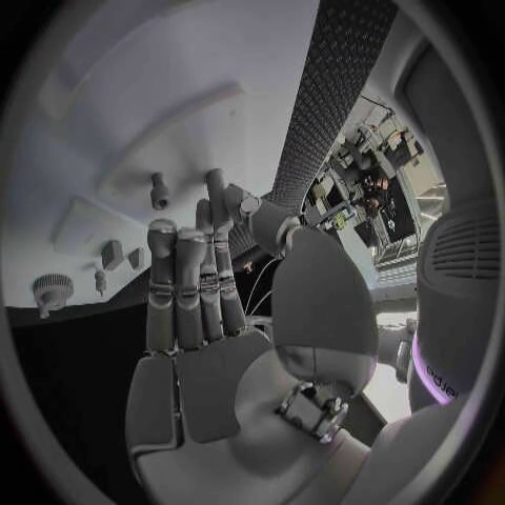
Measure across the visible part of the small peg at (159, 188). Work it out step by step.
Real size ≈ 2.2 cm
Edges: (159, 173), (159, 209)
Size in pixels = 209 - 173 = 36 px
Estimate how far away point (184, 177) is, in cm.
10.5
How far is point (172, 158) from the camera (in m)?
0.082
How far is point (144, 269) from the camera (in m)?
0.211
